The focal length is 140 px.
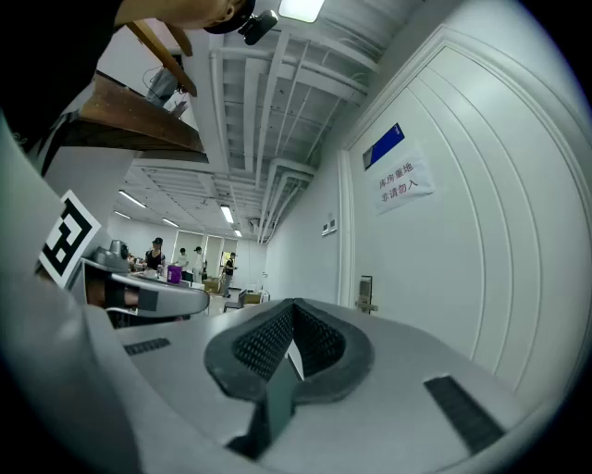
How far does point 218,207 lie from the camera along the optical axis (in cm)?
317.3

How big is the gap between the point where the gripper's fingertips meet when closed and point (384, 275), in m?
0.561

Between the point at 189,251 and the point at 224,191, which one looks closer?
the point at 224,191

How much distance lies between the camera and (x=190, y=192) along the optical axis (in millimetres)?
2590

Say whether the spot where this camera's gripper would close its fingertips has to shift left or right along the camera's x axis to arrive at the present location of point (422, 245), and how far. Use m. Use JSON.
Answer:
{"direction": "right", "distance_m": 0.428}

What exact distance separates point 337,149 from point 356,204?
25.23 inches

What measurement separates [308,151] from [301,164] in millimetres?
182

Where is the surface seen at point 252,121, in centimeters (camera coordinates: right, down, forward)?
(-39.0, -99.2, 102.2)

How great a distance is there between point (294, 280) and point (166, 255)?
4.525 m

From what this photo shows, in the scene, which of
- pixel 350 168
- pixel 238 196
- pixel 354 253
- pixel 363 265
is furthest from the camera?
pixel 238 196

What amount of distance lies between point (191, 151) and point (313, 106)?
1.648 metres

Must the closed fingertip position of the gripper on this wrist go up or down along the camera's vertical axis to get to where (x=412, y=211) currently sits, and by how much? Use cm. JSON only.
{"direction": "up", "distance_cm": 13.2}

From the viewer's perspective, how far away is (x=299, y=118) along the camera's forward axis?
3.816 ft

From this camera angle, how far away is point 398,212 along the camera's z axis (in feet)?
1.599

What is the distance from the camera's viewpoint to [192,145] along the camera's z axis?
3.670 feet

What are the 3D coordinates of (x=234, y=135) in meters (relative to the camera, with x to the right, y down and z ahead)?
(-0.729, -1.157, 1.384)

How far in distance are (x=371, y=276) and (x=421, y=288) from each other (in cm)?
24.1

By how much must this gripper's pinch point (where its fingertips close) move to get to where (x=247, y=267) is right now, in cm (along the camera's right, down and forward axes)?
(-139.7, 93.5, 375.6)

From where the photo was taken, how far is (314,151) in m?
1.486

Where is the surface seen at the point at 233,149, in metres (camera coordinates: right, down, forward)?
(-0.832, -1.115, 1.615)

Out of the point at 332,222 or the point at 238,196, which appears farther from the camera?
the point at 238,196

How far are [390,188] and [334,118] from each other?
45.22 inches

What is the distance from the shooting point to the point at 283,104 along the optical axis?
1.018 meters

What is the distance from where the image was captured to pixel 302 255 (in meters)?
1.552

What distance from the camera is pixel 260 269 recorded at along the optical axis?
3928 mm

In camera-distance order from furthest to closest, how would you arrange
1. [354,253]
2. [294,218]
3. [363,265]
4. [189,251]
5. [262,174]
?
[189,251] → [294,218] → [262,174] → [354,253] → [363,265]

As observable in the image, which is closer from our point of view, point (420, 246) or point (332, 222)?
point (420, 246)
